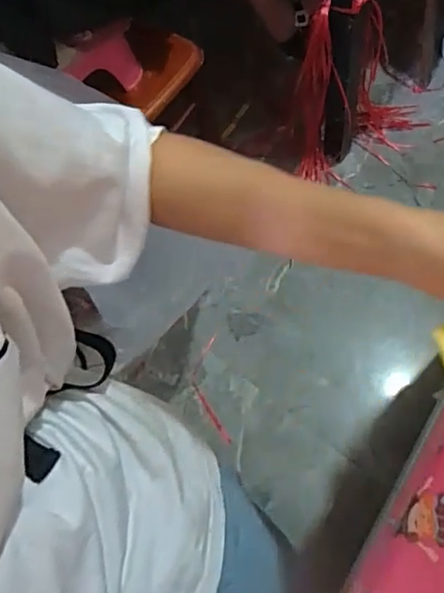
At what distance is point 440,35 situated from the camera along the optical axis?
1.271 meters

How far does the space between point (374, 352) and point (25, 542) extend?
2.842ft

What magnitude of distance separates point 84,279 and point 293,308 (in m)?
0.870

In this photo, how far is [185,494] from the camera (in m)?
0.544

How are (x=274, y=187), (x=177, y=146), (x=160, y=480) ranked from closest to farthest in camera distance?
1. (x=274, y=187)
2. (x=177, y=146)
3. (x=160, y=480)

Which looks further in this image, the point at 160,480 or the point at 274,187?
the point at 160,480

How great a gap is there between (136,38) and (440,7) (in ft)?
2.897

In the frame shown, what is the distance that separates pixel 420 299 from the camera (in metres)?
1.163

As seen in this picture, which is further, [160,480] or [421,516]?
[160,480]

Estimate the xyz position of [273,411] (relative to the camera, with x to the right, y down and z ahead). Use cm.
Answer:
(12.3, 21.0, 115.9)

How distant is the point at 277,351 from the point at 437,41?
38.17 inches

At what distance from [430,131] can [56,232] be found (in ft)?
4.010

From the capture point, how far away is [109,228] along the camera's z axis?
369mm

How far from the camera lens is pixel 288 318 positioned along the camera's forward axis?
1.213 m

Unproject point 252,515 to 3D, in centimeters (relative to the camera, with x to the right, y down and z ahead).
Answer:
(4.1, 20.1, 59.8)

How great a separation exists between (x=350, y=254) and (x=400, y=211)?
4.5cm

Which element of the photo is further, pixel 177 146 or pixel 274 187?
pixel 177 146

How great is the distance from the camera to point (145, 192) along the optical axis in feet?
1.182

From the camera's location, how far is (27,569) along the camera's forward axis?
17.16 inches

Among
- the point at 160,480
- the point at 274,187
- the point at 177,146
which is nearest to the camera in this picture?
the point at 274,187

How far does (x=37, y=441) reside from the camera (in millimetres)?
467

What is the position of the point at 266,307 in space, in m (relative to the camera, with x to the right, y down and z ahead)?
(0.115, 0.006, 1.230)

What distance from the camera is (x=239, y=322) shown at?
4.014 feet
